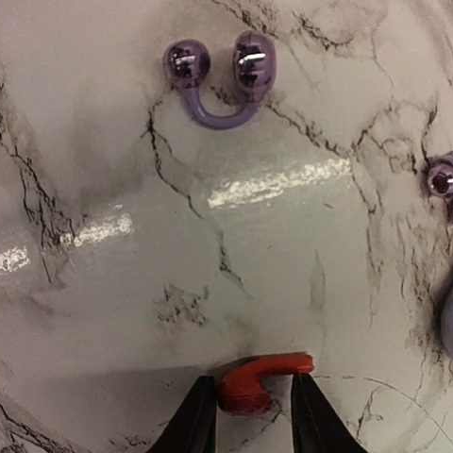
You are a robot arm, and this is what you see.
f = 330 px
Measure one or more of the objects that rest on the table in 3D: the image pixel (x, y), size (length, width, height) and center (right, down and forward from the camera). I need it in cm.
1. purple clip-on earbud: [187, 62]; [2.7, 2.3, 1.6]; [-0.3, -3.7, 7.8] cm

